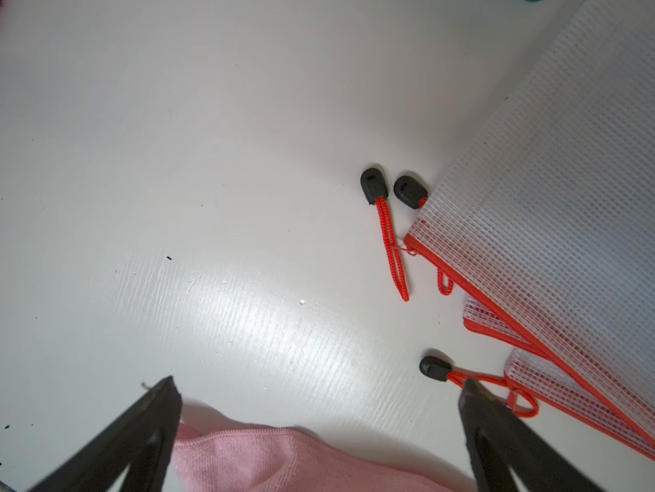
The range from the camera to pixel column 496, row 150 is 17.1 centimeters.
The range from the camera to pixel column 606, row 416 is 18.7 centimeters.
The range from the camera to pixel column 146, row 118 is 19.0 centimeters.
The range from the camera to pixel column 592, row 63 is 16.0 centimeters.
